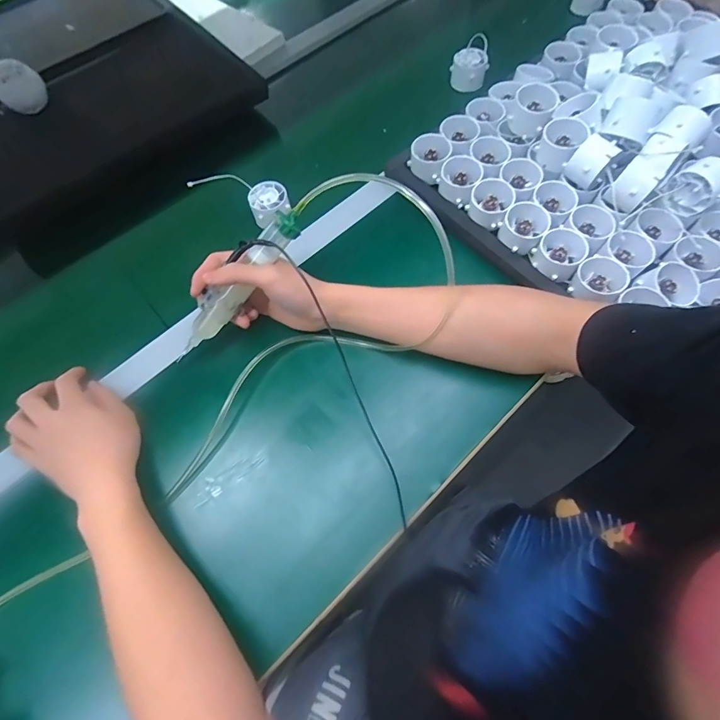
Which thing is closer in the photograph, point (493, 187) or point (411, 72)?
point (493, 187)

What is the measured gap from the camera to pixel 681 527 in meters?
0.269

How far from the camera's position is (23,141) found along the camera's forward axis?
593 millimetres

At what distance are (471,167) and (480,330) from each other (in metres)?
0.240

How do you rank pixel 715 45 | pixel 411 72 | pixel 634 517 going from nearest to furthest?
pixel 634 517 → pixel 715 45 → pixel 411 72

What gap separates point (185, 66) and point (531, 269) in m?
0.615

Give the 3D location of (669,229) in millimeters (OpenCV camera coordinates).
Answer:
(348, -147, 441)

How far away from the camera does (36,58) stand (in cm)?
67.2

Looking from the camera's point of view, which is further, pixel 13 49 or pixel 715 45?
pixel 13 49

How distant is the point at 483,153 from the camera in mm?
495

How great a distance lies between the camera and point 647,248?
43.2cm

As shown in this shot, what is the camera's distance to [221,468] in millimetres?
406

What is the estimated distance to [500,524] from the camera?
463mm

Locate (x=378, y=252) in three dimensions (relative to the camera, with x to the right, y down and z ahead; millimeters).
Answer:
(22, -126, 458)

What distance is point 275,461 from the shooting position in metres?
0.412

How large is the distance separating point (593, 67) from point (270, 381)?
0.554m

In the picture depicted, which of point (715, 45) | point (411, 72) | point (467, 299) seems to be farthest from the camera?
point (411, 72)

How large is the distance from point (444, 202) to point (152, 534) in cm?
47.8

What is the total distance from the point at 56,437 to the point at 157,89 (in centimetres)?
57.0

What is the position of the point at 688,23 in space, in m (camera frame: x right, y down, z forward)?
(0.412, -0.422, 0.492)

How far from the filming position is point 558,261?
1.450ft

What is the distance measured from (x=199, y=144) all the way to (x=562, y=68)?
1.861 feet

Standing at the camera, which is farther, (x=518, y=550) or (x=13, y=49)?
(x=13, y=49)
